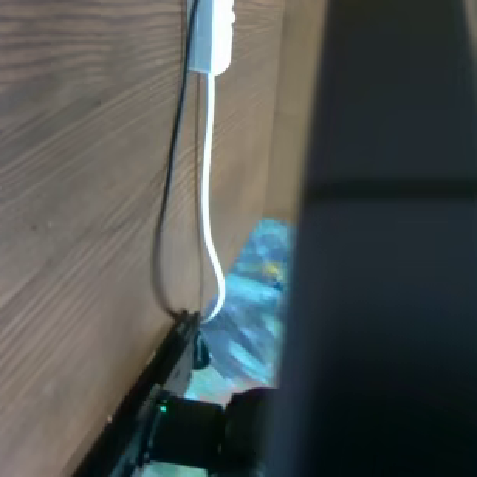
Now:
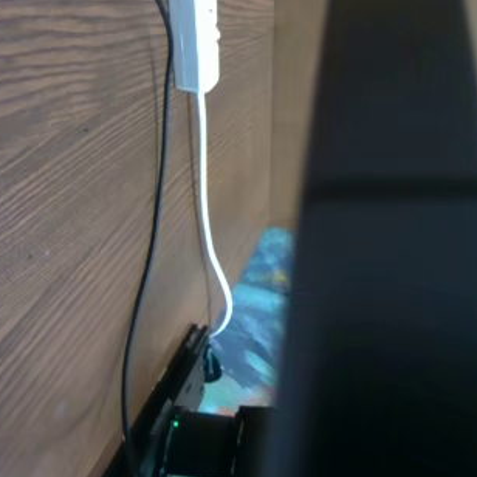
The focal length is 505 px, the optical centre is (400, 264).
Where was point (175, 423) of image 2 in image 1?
[163, 408]
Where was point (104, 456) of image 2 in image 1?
[89, 437]
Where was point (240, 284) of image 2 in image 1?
[231, 273]
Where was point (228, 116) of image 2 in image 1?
[234, 102]
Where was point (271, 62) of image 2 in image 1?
[279, 52]
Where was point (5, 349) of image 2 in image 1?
[2, 320]
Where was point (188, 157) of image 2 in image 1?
[193, 139]
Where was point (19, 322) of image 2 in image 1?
[17, 294]
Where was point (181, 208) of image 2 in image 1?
[183, 190]
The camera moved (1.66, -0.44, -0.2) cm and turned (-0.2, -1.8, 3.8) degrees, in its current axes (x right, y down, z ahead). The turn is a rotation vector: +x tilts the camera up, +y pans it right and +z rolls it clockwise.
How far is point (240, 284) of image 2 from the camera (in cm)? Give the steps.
In image 1: (231, 273)
Lens distortion: small
Corrected for the turn = (231, 273) rotated by (0.2, 1.8, -3.8) degrees = (249, 282)
Shift in x = 249 - 240 = 9 px, too small to triangulate
Estimated depth ≈ 105.2 cm
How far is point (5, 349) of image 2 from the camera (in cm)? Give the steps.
In image 1: (2, 320)
Lens distortion: too large to triangulate
Estimated depth ≈ 29.2 cm
